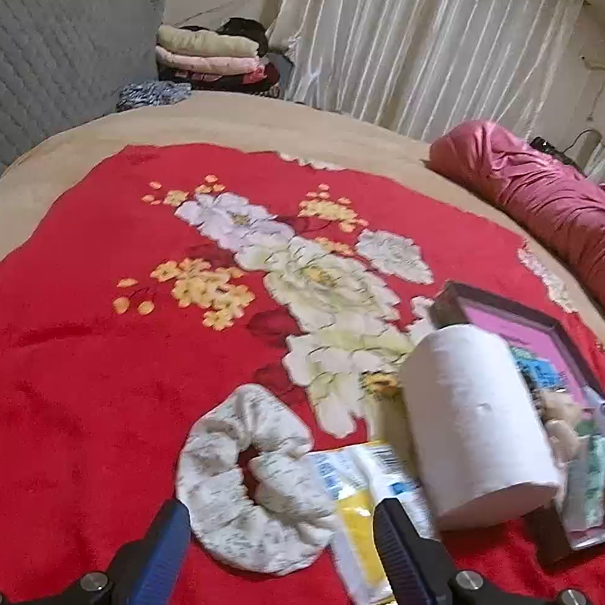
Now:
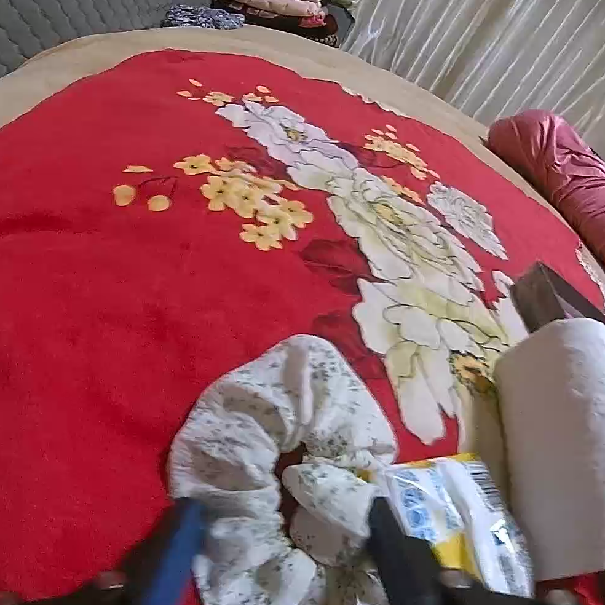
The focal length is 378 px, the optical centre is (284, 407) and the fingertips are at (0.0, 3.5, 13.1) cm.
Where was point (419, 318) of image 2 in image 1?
[334, 354]
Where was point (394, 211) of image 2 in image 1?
[322, 270]
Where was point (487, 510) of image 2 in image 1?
[385, 473]
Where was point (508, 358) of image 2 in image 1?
[403, 367]
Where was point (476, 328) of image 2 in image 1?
[387, 350]
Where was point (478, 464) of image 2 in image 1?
[383, 446]
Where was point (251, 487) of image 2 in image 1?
[225, 470]
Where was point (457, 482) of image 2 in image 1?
[361, 458]
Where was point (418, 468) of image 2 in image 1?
[331, 452]
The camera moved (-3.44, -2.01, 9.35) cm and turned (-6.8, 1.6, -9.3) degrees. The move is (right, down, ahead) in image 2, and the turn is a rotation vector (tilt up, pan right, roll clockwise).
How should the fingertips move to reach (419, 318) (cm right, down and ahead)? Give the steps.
Match in image 1: (334, 354)
Lens distortion: too large to triangulate
Estimated depth: about 20.3 cm
Right of the camera: about 7.7 cm
Down from the camera: about -5.1 cm
From the fingertips = (right, down, depth) - fingertips = (7.7, -5.1, 20.3) - (0.0, 3.5, 13.1) = (7.7, -8.6, 7.2) cm
Is that point where the fingertips would close? no
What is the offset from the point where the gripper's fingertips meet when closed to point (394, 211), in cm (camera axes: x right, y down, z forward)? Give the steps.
Match in image 1: (322, 270)
Lens distortion: too large to triangulate
Estimated depth: about 27.9 cm
Right of the camera: about 9.3 cm
Down from the camera: about -16.6 cm
From the fingertips = (right, down, depth) - fingertips = (9.3, -16.6, 27.9) - (0.0, 3.5, 13.1) = (9.3, -20.1, 14.8) cm
Is that point where the fingertips would close? no
